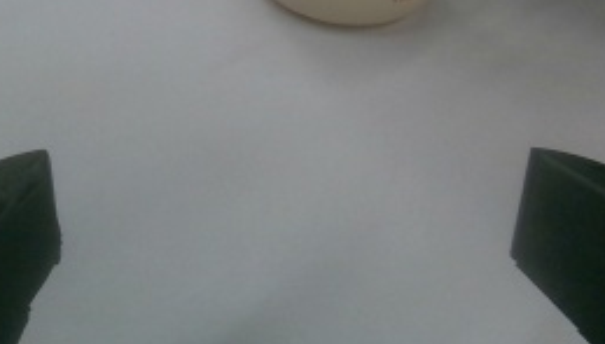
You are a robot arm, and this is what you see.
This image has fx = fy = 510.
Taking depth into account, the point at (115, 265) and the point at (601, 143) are 20.5 cm apart.
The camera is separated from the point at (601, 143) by 23.3 cm.
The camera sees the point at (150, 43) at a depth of 24.2 cm.
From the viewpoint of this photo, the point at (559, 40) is 28.5 cm away.
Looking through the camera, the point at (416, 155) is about 21.4 cm away.
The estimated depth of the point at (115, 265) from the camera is 16.3 cm.
